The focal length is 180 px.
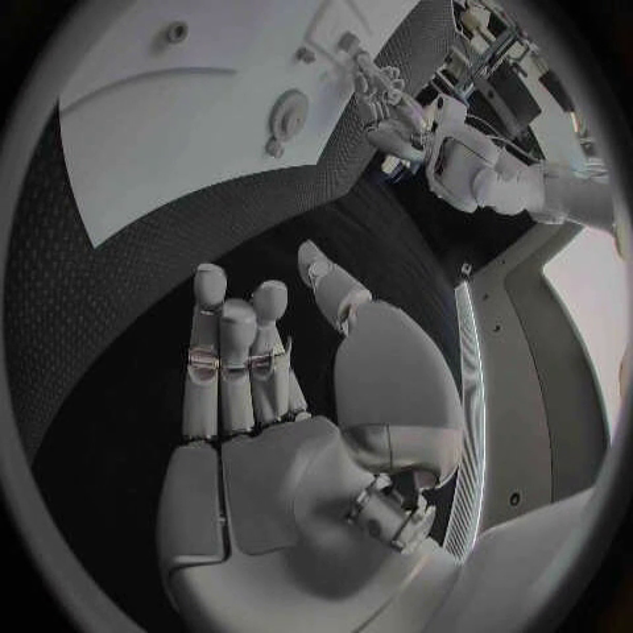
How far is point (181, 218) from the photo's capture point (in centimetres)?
16.6

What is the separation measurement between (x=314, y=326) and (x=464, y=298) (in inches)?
94.46

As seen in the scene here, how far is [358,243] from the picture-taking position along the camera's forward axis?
1.119m

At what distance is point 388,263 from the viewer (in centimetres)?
124.3

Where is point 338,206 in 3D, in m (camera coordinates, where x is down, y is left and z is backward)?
(-0.622, -0.192, -1.160)

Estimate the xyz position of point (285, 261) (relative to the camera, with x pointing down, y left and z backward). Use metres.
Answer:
(-0.194, 0.114, -0.773)

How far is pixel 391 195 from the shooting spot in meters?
1.880

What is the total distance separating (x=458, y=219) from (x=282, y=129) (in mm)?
2708

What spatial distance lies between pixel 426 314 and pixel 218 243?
1.551 metres

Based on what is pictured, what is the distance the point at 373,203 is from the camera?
1.506m

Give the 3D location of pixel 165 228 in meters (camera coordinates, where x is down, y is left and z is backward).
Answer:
(-0.081, 0.168, -0.154)

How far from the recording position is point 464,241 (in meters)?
1.837

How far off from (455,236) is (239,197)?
278.6 cm

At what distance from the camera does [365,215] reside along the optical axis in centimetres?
132.6

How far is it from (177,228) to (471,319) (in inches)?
100.14

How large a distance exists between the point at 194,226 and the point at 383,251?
1.309 metres

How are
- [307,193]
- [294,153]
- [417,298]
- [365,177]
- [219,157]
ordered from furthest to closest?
1. [365,177]
2. [417,298]
3. [307,193]
4. [294,153]
5. [219,157]

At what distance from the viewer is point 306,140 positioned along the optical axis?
0.782 ft

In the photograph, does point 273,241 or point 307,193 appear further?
point 273,241

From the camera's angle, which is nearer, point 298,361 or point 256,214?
point 256,214

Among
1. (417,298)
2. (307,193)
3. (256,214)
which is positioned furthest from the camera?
(417,298)

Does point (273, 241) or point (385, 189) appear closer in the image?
point (273, 241)

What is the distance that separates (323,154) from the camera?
31.6 cm
